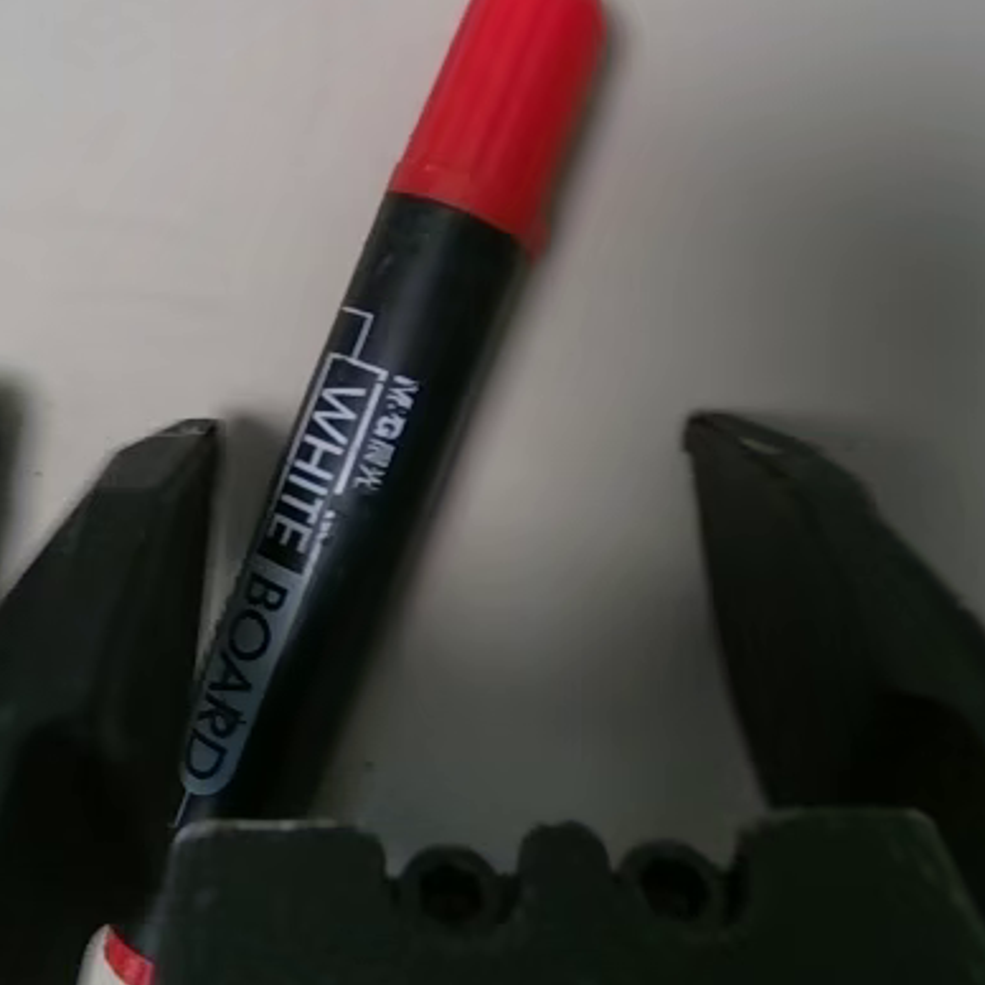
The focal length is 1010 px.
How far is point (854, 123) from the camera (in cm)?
11.3
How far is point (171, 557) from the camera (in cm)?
9.4
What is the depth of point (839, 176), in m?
0.11
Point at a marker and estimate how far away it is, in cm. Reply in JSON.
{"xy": [458, 229], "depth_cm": 11.0}
